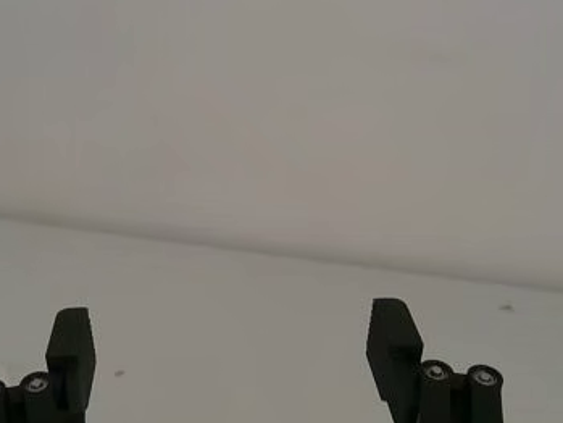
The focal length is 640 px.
Q1. Depth to the surface at (491, 0), please. [inches]
A1. 17 in

Q2. Depth reading at the surface at (55, 81)? [inches]
A2. 20 in

Q3. Where along the depth axis is the surface at (399, 283), counting from the camera? [inches]
A3. 21 in

Q4. What's the distance from my viewpoint to the surface at (473, 338)? [inches]
A4. 19 in

Q5. How far back from the lens is the surface at (229, 175)? [inches]
A5. 21 in

Q6. Give the depth of the surface at (100, 121) relative to the camera. [inches]
A6. 21 in

